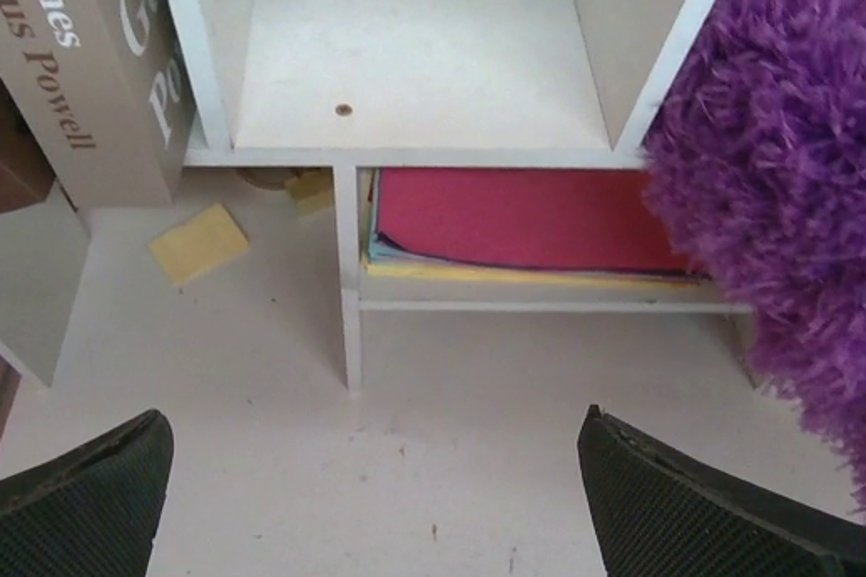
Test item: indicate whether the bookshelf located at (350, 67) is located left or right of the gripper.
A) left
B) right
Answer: A) left
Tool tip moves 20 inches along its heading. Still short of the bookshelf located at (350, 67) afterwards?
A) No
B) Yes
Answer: A) No
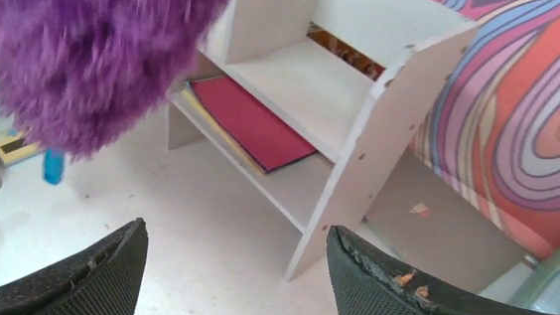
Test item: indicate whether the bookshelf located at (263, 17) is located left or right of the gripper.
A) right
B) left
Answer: A) right
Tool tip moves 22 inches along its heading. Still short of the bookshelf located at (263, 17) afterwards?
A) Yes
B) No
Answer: B) No
